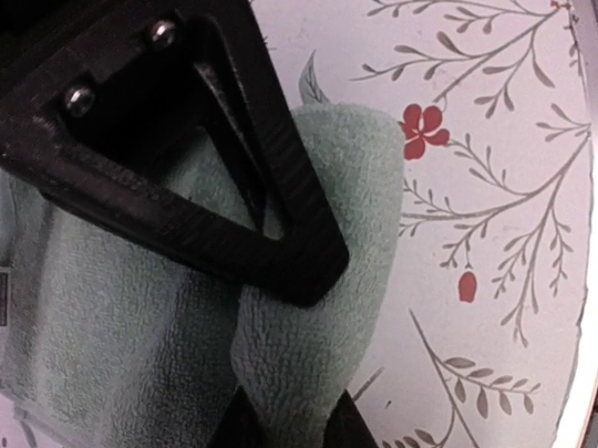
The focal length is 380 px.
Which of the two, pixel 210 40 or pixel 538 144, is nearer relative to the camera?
pixel 210 40

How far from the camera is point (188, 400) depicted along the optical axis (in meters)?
0.103

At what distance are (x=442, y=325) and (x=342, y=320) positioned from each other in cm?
3.6

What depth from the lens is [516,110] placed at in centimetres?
10.1

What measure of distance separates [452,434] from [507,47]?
0.405ft

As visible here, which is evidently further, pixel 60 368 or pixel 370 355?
pixel 60 368

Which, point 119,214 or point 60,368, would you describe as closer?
point 119,214

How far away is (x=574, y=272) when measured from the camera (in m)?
0.088

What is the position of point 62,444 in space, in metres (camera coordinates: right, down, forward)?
(-0.105, 0.101, 0.127)

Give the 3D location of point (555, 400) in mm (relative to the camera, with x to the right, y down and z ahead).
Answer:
(73, 51, 83)

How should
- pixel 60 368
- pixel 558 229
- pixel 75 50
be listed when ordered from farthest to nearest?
pixel 60 368, pixel 558 229, pixel 75 50

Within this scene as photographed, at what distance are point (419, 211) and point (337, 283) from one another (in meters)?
0.040

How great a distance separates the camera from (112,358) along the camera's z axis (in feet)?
0.387

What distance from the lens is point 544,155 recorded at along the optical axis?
96 mm

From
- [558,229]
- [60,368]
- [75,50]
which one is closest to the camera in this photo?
[75,50]

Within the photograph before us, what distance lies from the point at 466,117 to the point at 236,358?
95mm

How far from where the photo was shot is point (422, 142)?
0.109 metres

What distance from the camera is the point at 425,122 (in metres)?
0.110

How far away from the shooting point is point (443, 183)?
0.105 meters

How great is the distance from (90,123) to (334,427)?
82 mm

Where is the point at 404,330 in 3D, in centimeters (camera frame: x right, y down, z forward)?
(3.0, 3.0, 10.1)

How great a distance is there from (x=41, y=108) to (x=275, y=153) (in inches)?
1.81

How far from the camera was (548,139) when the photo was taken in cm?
9.7
